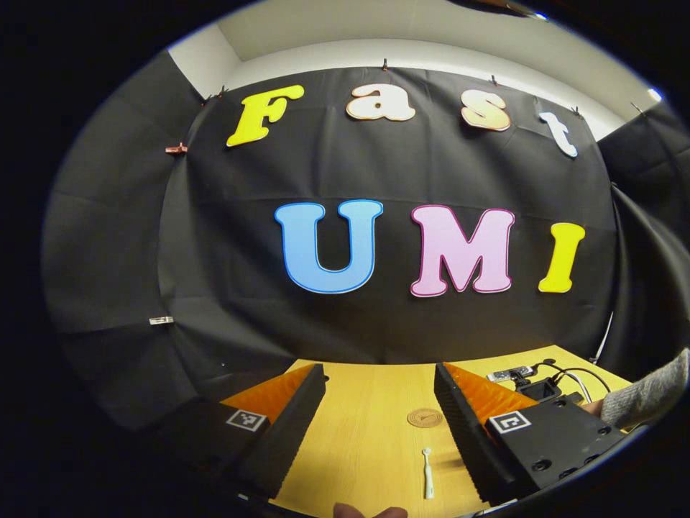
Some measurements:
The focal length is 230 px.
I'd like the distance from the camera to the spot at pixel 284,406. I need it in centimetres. 9.0 cm
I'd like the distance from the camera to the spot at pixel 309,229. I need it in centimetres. 69.7 cm
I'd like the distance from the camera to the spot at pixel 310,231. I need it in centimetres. 69.7 cm
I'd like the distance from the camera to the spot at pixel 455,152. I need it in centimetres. 61.8 cm
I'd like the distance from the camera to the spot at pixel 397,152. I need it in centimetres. 64.8 cm
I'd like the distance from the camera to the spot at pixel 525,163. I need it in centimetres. 55.2 cm
